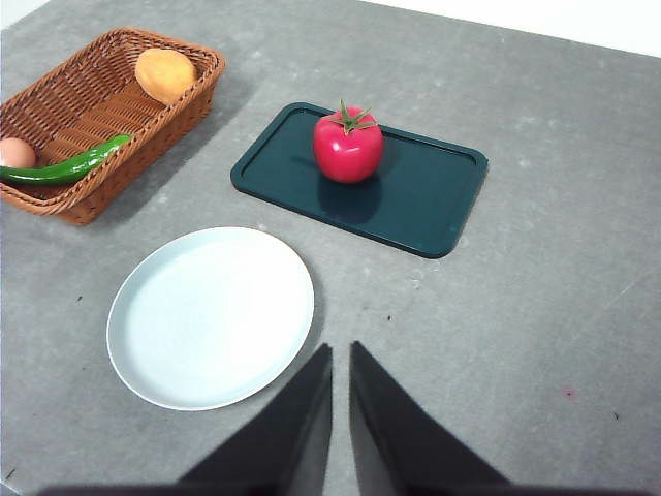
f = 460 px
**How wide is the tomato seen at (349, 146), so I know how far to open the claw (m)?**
Maybe 0.075 m.

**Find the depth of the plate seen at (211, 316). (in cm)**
43.2 cm.

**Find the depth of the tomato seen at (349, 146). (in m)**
It's 0.471 m away.

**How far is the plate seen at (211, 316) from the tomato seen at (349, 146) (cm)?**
roughly 21.4 cm

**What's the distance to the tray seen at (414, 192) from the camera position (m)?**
Around 0.510 m.

